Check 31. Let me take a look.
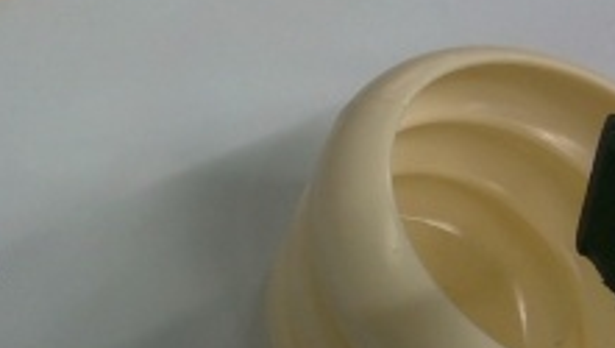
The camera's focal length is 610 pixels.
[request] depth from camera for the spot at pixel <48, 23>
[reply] 25.4cm or so.
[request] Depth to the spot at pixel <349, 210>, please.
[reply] It's roughly 13.2cm from the lens.
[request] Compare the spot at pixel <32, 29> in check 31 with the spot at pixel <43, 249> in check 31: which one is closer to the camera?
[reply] I'd say the spot at pixel <43, 249> in check 31.
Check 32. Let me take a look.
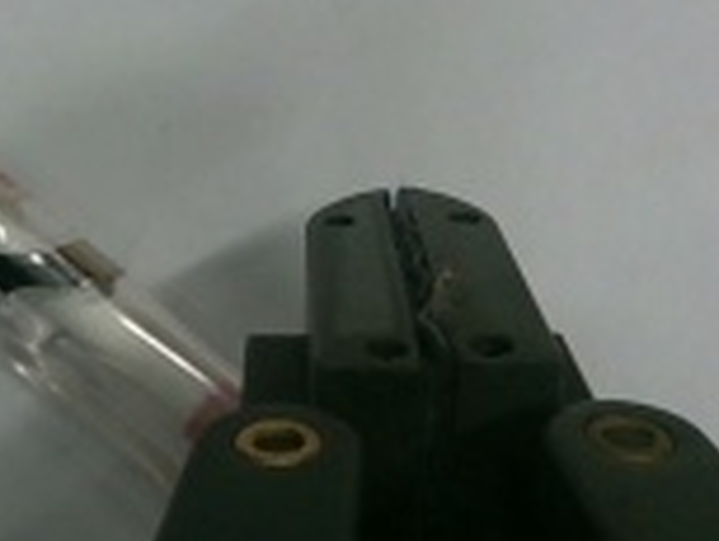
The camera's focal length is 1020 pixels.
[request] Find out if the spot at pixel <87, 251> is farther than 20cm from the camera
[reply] Nope
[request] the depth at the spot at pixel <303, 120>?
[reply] Maybe 12.5cm.
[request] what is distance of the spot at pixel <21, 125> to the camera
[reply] Maybe 11.9cm.
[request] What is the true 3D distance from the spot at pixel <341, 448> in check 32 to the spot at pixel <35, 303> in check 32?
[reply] Straight line: 5.5cm.
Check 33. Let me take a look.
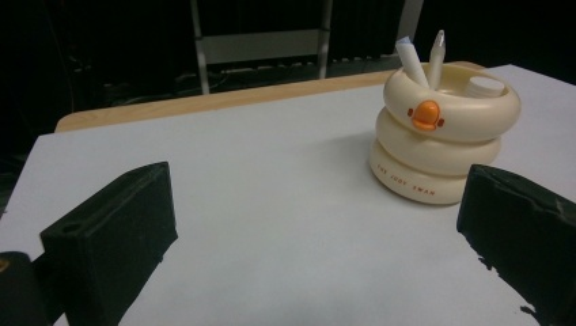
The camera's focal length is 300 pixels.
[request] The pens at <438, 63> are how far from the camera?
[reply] Approximately 26.0cm.
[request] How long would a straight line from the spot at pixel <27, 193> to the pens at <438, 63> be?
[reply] Just about 37.8cm.
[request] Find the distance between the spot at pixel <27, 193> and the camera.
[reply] Roughly 25.5cm.
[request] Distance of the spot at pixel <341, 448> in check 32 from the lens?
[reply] Its depth is about 7.0cm.
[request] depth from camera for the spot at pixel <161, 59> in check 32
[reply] The spot at pixel <161, 59> in check 32 sits about 12.5cm away.
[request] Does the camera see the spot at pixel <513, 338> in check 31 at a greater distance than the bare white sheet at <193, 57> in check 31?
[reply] Nope
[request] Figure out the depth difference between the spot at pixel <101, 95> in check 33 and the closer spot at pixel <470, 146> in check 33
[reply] 142.3cm behind.
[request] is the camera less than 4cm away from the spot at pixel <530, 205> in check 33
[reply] Nope
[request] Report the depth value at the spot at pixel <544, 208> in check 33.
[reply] 6.5cm.
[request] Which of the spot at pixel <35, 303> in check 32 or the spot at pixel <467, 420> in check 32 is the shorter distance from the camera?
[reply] I'd say the spot at pixel <467, 420> in check 32.
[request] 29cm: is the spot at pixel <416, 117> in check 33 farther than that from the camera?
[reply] Nope
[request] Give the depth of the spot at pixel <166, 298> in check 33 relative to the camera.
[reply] Maybe 18.5cm.
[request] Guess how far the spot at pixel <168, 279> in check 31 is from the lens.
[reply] Depth: 21.2cm.
